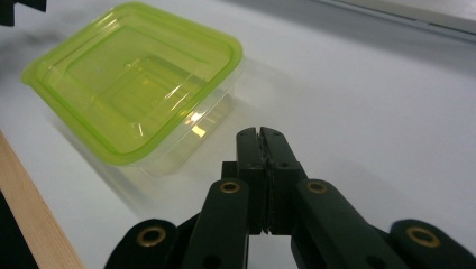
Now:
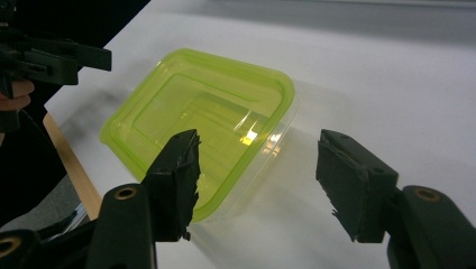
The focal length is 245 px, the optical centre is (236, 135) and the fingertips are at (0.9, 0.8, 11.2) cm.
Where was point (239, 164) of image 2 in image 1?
[171, 121]
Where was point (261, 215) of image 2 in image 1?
[193, 174]
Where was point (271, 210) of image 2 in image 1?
[204, 169]
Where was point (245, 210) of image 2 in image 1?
[179, 169]
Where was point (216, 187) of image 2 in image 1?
[146, 142]
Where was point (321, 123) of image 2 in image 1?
[263, 98]
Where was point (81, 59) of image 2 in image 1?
out of view
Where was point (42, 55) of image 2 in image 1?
out of view
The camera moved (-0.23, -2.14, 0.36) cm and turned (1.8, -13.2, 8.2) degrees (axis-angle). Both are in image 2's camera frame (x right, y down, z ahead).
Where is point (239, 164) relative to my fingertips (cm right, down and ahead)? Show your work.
Same point in image 1: (171, 121)
Lens distortion: small
Without the rotation = (171, 121) rotated by (-1.8, 13.2, -8.2) degrees = (228, 134)
Parallax in y = 134 - 164 = -30 px
Pixels from centre = 134 - 135 = -1 px
Depth = (focal length * move down - pixels from centre * move ahead) / parallax = (245 * (-2.14) - (-1) * 0.36) / (-30) = (-524.3 - (-0.36)) / (-30) = -523.94 / (-30) = 17.5 cm
Right of the camera = (x - centre x) * depth / focal length = (239 - 236) * 17.5 / 245 = 0.2 cm
Down from the camera = (y - centre y) * depth / focal length = (164 - 135) * 17.5 / 245 = 2.1 cm
From the fingertips = (right, down, depth) - fingertips = (0.2, 2.1, 17.5) - (0.9, 0.8, 11.2) = (-0.7, 1.3, 6.3) cm
If I closed now, would that point be between the fingertips? no
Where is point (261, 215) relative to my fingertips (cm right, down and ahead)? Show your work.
Same point in image 1: (193, 174)
Lens distortion: small
Without the rotation = (193, 174) rotated by (-1.8, 13.2, -8.2) degrees = (256, 183)
Parallax in y = 183 - 215 = -32 px
Pixels from centre = 183 - 135 = 48 px
Depth = (focal length * move down - pixels from centre * move ahead) / parallax = (245 * (-2.14) - 48 * 0.36) / (-32) = (-524.3 - 17.28) / (-32) = -541.58 / (-32) = 16.9 cm
Right of the camera = (x - centre x) * depth / focal length = (261 - 236) * 16.9 / 245 = 1.7 cm
Down from the camera = (y - centre y) * depth / focal length = (215 - 135) * 16.9 / 245 = 5.5 cm
From the fingertips = (right, down, depth) - fingertips = (1.7, 5.5, 16.9) - (0.9, 0.8, 11.2) = (0.8, 4.7, 5.7) cm
If I closed now, would that point be between the fingertips? no
